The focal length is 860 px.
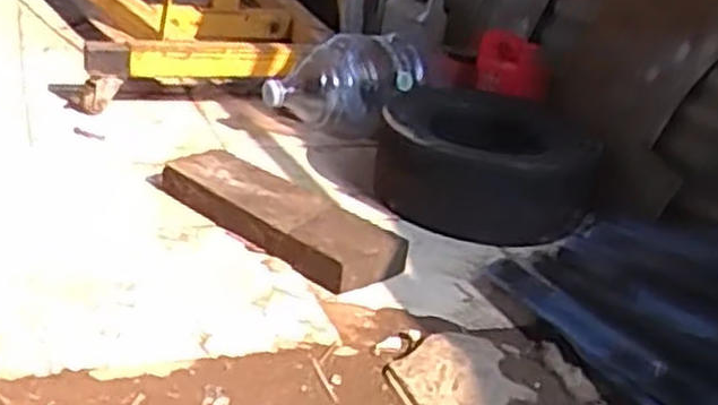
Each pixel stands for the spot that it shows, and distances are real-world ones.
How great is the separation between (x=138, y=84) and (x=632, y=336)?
149.6 centimetres

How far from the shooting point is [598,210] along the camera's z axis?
5.329 ft

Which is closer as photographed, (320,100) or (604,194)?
(604,194)

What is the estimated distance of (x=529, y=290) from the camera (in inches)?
54.60

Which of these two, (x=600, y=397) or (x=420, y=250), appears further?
(x=420, y=250)

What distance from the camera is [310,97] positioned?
6.447ft

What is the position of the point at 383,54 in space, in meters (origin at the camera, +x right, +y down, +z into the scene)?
(0.058, -0.344, 1.991)

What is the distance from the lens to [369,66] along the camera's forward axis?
75.59 inches

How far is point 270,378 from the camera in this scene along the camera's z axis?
1.14 meters

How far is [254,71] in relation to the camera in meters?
2.04

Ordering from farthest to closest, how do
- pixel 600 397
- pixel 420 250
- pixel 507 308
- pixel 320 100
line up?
pixel 320 100, pixel 420 250, pixel 507 308, pixel 600 397

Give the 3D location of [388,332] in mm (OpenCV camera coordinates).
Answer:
(44, 194, 1282)

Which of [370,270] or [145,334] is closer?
[145,334]

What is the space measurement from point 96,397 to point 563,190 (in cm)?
92.1

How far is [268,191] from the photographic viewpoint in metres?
1.54

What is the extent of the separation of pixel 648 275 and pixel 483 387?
375 millimetres

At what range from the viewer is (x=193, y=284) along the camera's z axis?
1.36m

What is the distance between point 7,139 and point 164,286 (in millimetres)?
713

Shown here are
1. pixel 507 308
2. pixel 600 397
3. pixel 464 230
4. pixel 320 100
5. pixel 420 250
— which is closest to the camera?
pixel 600 397

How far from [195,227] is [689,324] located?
82.3 cm

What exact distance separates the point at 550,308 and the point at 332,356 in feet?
1.18

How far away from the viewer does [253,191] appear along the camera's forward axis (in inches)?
60.49

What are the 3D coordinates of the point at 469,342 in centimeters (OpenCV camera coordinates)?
(16.0, 20.2, 124.1)
